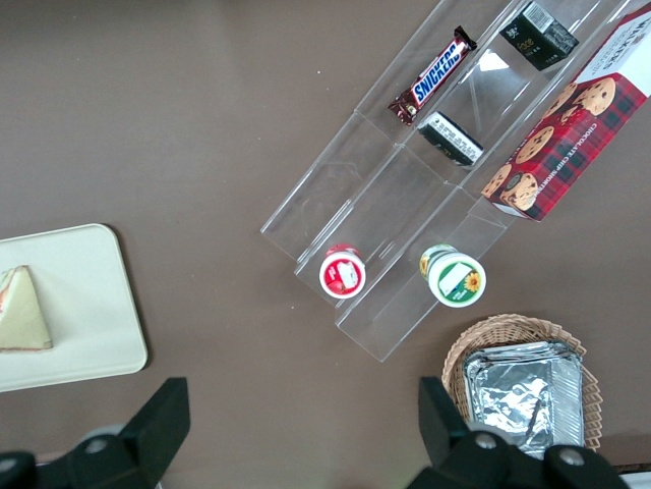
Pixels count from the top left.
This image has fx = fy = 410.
distance the surface at x=507, y=63 to the surface at x=337, y=178 ... 28.3 cm
the surface at x=474, y=124 to the surface at x=356, y=241 dist ... 24.3 cm
the surface at x=337, y=178 distance from viewpoint ... 61.3 cm
the surface at x=515, y=221–the surface at x=227, y=37 distance ... 49.9 cm
the surface at x=515, y=221 distance from lens ... 60.3 cm
range to the surface at x=474, y=124 ... 58.7 cm
distant one of the surface at x=507, y=63, the surface at x=426, y=318 ... The surface at x=426, y=318
